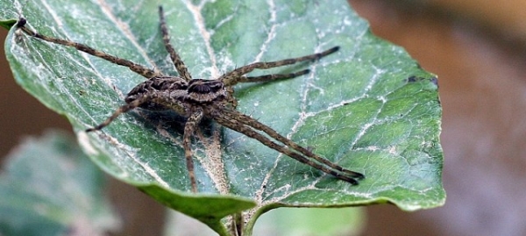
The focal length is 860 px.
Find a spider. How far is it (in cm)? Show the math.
Location: (208, 101)
Opposite edges: (18, 32), (363, 177)
Size in pixels = sqrt((363 - 18)^2 + (177 - 32)^2) = 374 px
Actual size: about 5.8 cm
Depth = focal length * actual size / size in pixels = 860 * 5.8 / 374 = 13.3 cm
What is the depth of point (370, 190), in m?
0.116
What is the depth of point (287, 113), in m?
0.132
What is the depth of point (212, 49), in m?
0.142
